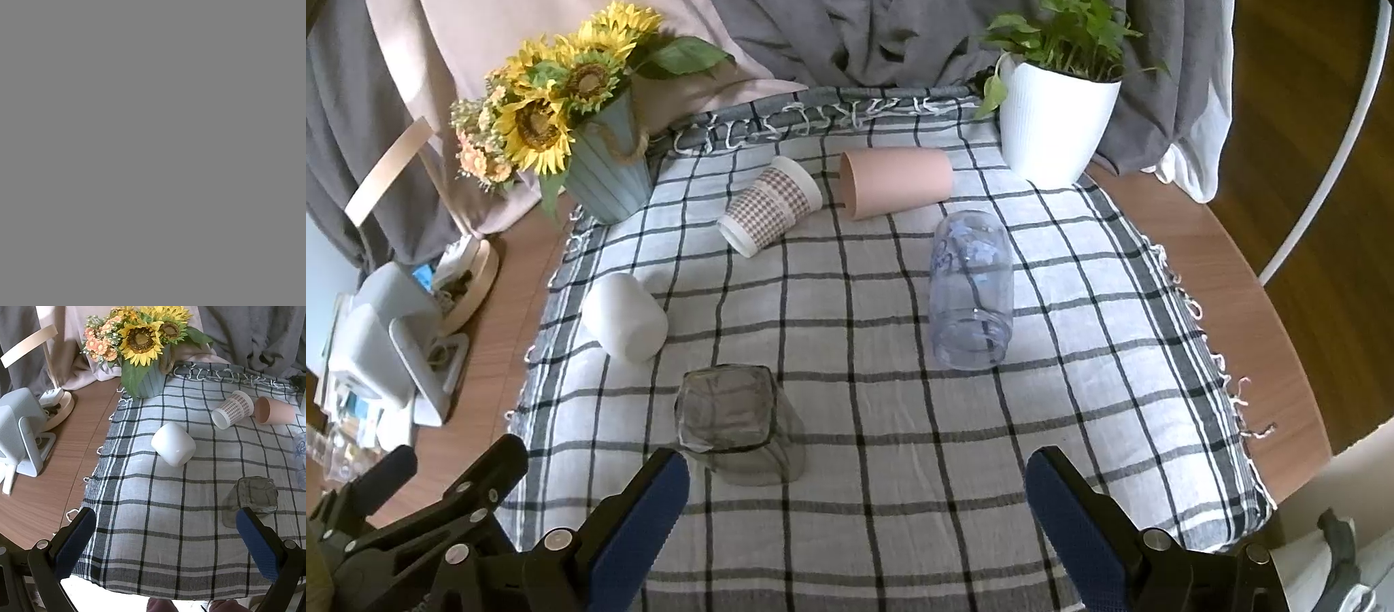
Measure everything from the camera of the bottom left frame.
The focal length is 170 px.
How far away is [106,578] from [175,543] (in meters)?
0.133

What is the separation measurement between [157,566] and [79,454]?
302mm

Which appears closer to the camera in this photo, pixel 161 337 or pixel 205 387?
pixel 161 337

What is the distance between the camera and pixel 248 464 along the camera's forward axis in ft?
1.041

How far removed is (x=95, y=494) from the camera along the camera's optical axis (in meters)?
0.319

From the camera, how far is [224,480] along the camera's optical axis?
0.305m

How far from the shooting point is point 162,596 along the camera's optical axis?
0.203m

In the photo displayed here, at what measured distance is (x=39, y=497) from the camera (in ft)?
1.090

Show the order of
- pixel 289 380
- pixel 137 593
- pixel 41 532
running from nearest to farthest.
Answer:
pixel 137 593
pixel 41 532
pixel 289 380

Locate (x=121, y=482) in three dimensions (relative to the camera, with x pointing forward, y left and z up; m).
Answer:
(0.328, 0.061, -0.045)

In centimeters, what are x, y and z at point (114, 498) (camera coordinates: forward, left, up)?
(31.1, 7.3, -7.3)

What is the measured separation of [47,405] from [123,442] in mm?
320

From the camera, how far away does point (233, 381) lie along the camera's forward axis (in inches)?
19.12

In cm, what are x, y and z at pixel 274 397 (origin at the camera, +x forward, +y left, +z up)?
(44.1, -40.5, 20.9)

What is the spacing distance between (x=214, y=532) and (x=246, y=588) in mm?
119

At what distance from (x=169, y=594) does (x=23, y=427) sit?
0.417 metres

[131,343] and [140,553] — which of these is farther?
[131,343]

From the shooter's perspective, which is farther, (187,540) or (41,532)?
(41,532)

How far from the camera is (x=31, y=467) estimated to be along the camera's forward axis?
340mm

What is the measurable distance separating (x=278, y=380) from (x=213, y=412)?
0.354m

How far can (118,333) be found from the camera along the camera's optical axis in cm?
25.5

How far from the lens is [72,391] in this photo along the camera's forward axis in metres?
0.580

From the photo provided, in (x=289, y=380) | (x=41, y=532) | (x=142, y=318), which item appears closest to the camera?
(x=142, y=318)
